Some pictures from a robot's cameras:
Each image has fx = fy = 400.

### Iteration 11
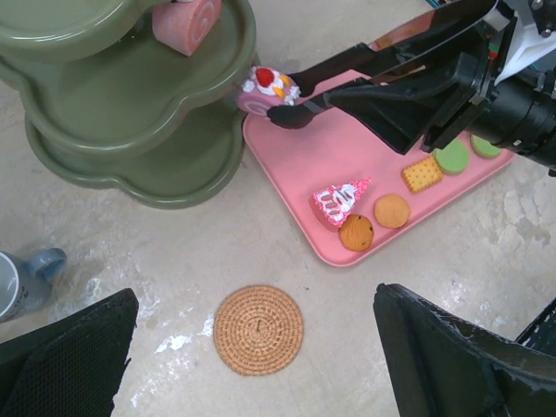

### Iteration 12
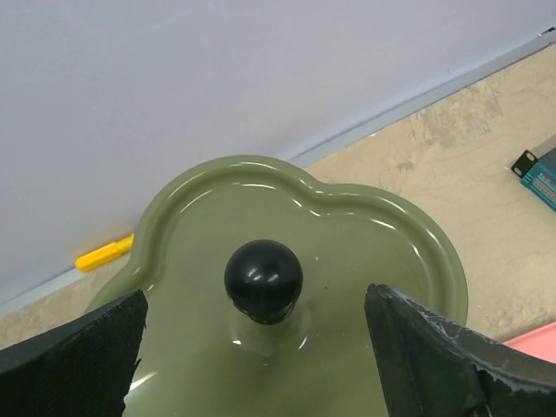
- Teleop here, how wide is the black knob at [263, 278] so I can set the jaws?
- 3.0 cm
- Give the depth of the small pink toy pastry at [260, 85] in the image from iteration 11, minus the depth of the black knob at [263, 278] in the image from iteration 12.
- 22.5 cm
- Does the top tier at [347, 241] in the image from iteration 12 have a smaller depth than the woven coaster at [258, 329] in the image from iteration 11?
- yes
